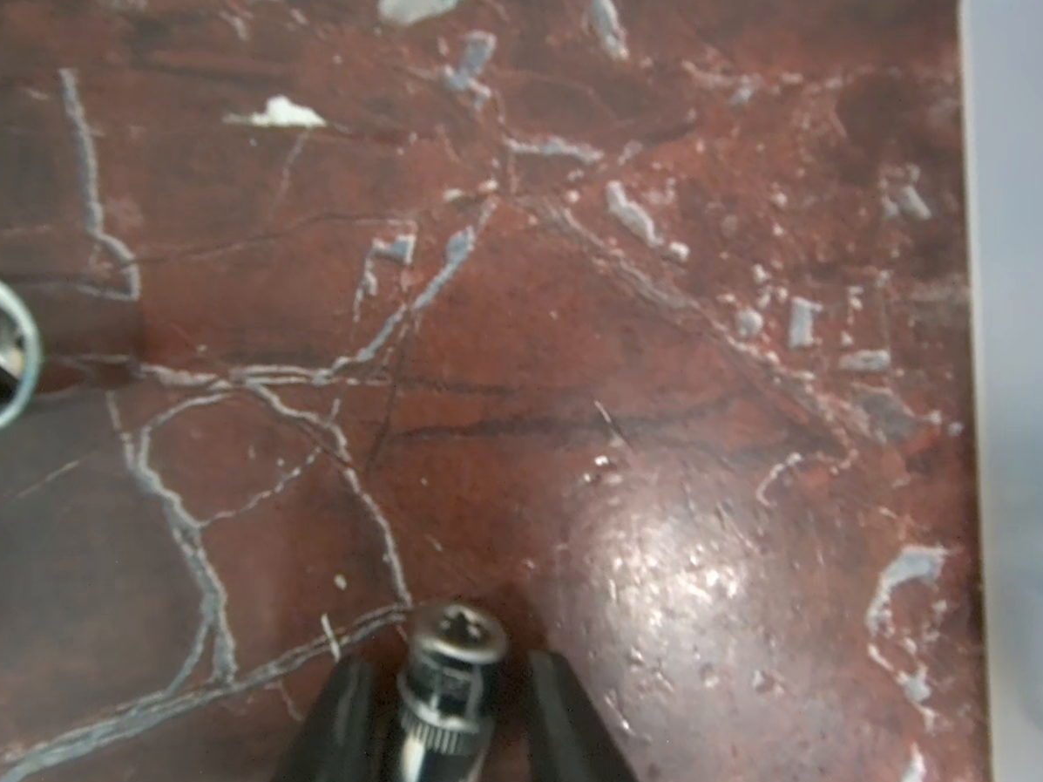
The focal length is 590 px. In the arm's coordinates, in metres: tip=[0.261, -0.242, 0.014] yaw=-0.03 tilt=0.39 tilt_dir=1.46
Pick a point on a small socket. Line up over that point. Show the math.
Small socket: pixel (441, 708)
Going straight down, the gripper lands at: (447, 678)
Error right in the image: about -0.001 m
Error up in the image: about -0.001 m
Image right, in the arm's axes = (cos(yaw), sin(yaw)) = (cos(-0.03), sin(-0.03)) = (1.000, -0.030)
Image up, in the arm's axes = (-sin(yaw), cos(yaw)) = (0.030, 1.000)
Move = error right * image right + error up * image up = -0.001 * (1.000, -0.030) + (-0.001) * (0.030, 1.000) = (-0.001, -0.001) m
New position = tip + move = (0.261, -0.242) + (-0.001, -0.001) = (0.260, -0.243) m
Distance to move = sqrt((-0.001)^2 + (-0.001)^2) = 0.001 m
Lined up before moving (within 0.02 m)? 0.001 < 0.02, so yes
